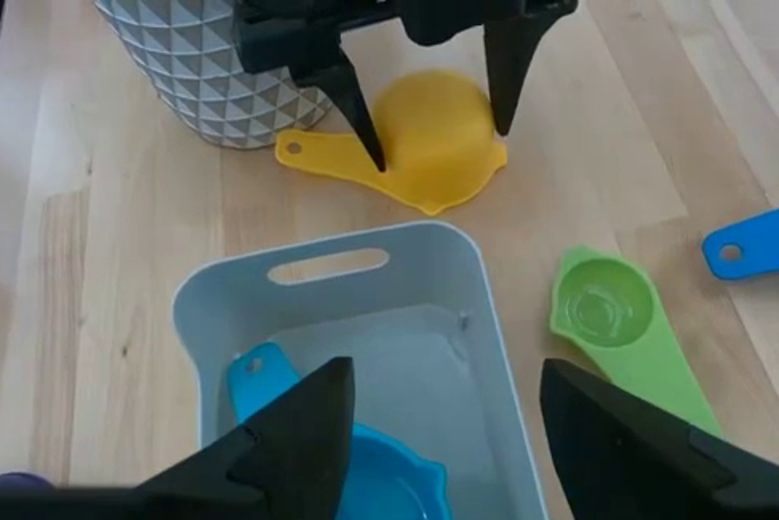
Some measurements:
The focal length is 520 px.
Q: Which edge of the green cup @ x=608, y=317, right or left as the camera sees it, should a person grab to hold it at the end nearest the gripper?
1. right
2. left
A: 2
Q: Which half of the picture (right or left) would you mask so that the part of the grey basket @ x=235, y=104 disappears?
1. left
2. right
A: 1
